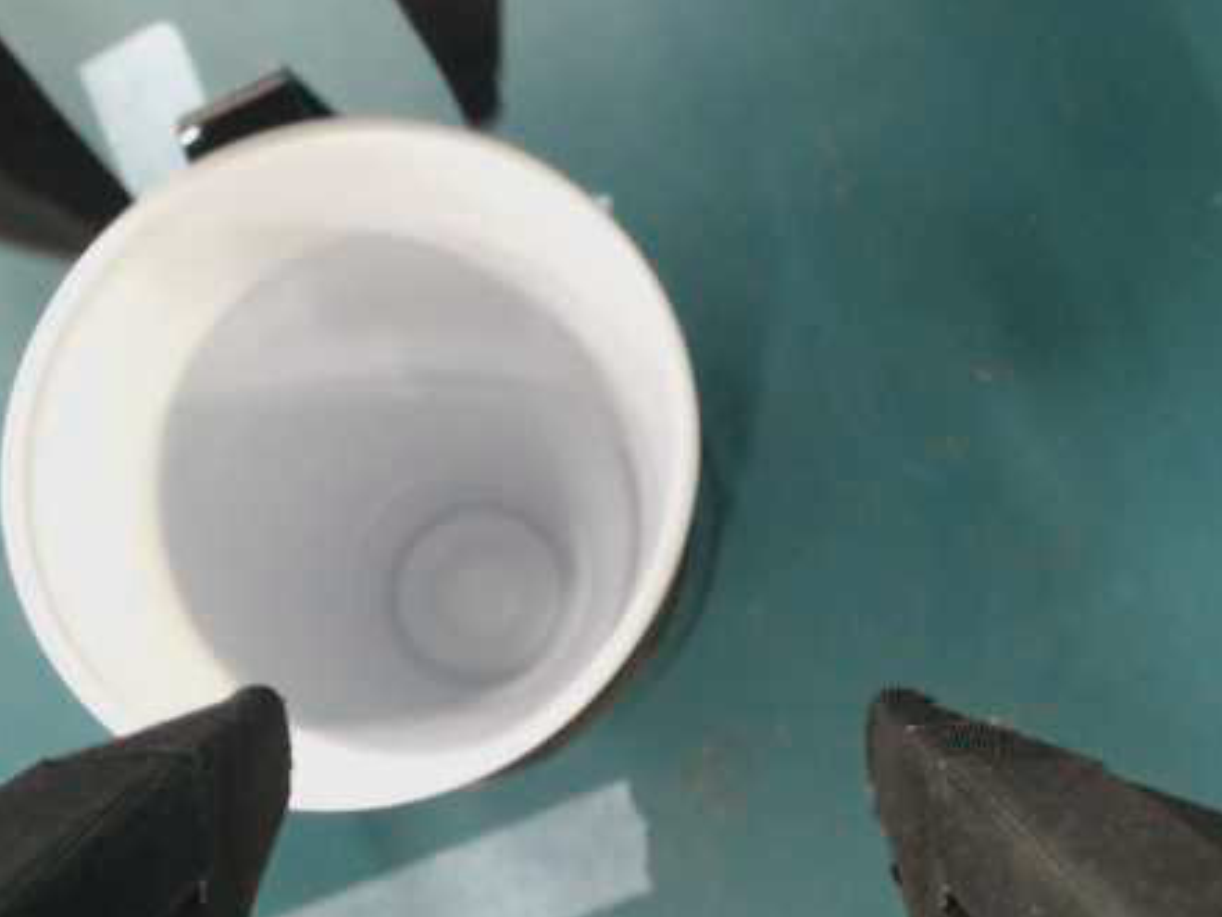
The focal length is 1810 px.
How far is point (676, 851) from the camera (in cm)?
28.3
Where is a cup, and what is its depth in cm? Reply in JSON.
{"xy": [351, 468], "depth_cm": 25.7}
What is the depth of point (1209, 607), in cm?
27.1
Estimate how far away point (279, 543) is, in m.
0.246
